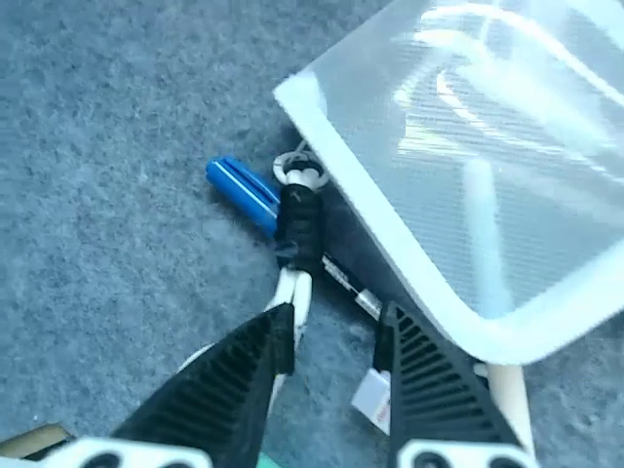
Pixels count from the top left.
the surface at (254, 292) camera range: 0.185 meters
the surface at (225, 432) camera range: 0.082 meters
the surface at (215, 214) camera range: 0.192 meters
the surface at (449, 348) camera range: 0.106 meters
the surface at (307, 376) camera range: 0.178 meters
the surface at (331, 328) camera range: 0.178 meters
